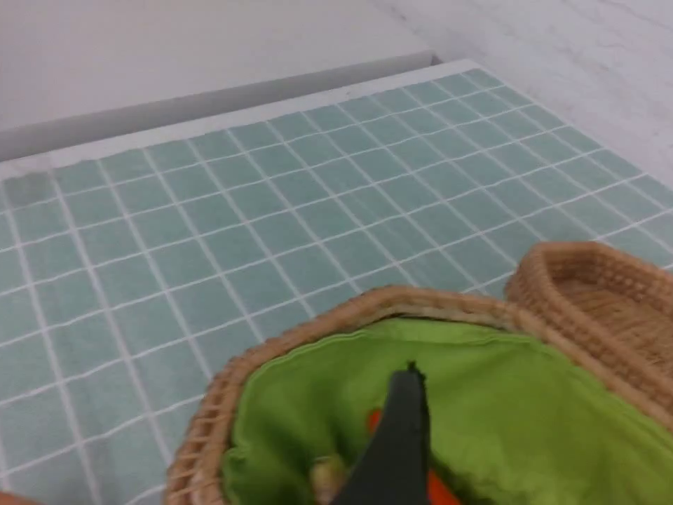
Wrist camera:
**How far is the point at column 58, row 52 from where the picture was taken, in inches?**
25.1 inches.

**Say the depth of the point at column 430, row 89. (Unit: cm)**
The camera is 66.8 centimeters from the point at column 430, row 89.

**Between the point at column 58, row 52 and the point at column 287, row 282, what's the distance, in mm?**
About 379 millimeters.

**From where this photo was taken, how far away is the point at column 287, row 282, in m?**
0.437 meters or so.

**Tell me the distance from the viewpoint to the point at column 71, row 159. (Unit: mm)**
540 millimeters.

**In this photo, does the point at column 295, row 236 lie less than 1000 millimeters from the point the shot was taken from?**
yes

